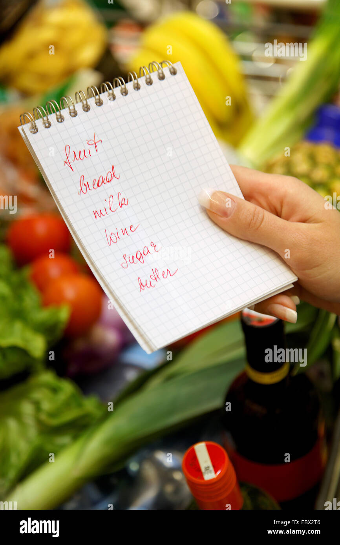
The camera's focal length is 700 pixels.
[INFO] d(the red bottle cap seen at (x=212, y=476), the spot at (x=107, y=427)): 18 centimeters.
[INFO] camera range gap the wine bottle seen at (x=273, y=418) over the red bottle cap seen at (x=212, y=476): 9 centimeters.
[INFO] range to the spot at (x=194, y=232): 45 centimeters.
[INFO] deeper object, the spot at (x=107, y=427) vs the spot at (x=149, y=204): The spot at (x=107, y=427).
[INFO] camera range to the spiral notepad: 44 centimeters.
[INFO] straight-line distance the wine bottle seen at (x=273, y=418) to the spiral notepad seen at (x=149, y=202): 18 centimeters.
